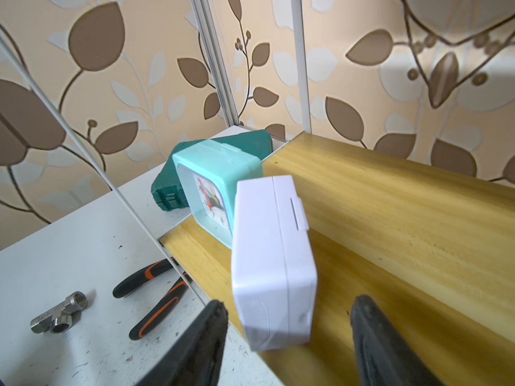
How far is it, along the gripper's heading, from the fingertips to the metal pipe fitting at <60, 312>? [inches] ~5.1 in.
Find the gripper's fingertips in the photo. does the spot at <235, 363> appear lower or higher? Lower.
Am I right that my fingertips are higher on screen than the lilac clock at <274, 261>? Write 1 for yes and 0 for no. 0.
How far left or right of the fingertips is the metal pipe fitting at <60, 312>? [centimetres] 30.9 cm to the left.
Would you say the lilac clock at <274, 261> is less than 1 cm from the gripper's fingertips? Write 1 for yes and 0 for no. 0
